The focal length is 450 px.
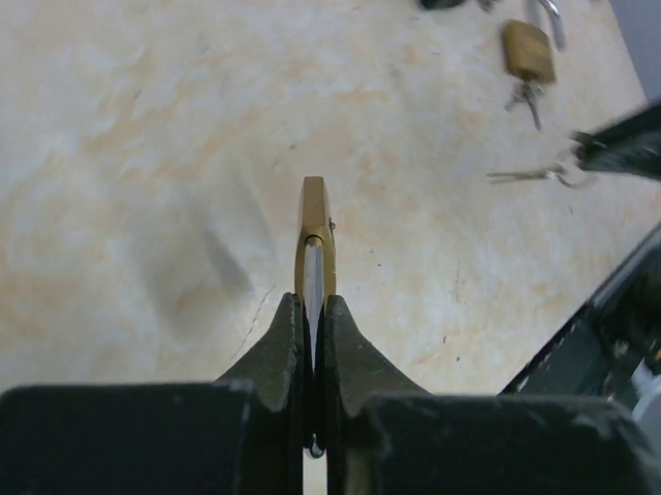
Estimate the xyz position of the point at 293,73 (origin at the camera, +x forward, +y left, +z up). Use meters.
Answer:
(0.293, 0.024, 0.115)

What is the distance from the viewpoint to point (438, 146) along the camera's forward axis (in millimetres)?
366

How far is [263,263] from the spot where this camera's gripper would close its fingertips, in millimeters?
117

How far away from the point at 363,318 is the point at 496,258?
0.515ft

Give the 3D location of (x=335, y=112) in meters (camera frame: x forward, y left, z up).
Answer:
(0.309, -0.003, 0.093)

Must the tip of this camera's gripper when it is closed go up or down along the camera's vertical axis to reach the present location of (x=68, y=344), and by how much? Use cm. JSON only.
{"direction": "down", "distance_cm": 2.5}

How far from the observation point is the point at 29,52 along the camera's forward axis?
0.205 metres

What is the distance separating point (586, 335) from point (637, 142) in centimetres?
30.3

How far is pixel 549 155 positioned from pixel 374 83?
23.6 centimetres

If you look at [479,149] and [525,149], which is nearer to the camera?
[479,149]

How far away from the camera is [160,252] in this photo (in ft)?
0.747

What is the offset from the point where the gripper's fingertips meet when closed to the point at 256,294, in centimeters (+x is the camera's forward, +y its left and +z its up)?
(10.6, 3.8, -0.8)

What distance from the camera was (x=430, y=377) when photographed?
0.324 m

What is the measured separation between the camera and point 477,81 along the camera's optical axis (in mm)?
413

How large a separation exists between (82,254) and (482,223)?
307 millimetres

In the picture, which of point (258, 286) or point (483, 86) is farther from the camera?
point (483, 86)

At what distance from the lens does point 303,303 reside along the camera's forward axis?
0.132 m

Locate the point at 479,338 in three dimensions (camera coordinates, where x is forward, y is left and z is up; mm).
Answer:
(361, -119, -73)

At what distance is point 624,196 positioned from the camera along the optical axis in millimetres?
557

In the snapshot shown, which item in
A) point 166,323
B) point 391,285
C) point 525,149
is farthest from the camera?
point 525,149

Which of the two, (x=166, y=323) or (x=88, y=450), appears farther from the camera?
(x=166, y=323)

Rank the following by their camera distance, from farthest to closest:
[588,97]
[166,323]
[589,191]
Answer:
[588,97], [589,191], [166,323]

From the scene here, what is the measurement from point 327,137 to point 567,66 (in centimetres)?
37.9

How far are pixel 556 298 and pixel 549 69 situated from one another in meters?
0.235

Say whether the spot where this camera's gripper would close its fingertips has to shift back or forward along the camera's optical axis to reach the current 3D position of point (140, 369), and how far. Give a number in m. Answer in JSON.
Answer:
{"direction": "forward", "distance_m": 0.065}

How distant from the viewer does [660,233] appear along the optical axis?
597 mm

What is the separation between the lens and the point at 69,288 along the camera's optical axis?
20.2cm
